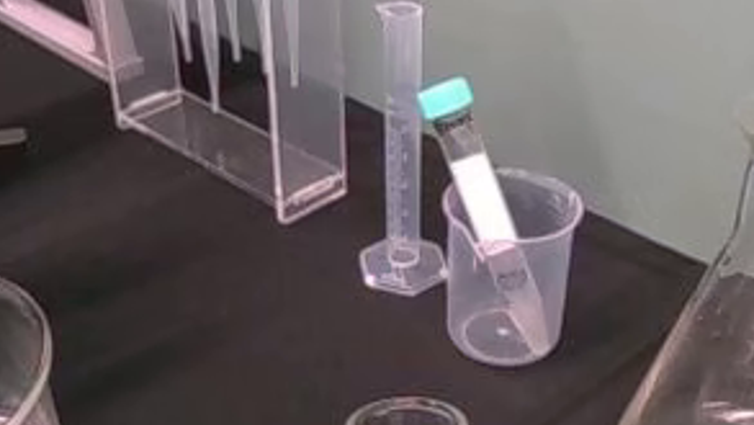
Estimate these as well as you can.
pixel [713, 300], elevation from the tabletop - 3.6 in
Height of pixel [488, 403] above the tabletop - 0.0 in
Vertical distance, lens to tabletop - 11.8 in
